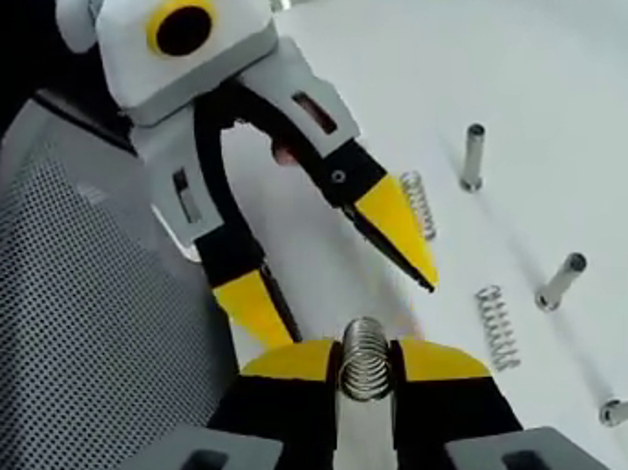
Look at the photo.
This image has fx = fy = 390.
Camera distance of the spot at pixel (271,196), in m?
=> 0.311
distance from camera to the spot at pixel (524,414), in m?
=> 0.182
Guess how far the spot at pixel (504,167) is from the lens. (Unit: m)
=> 0.267
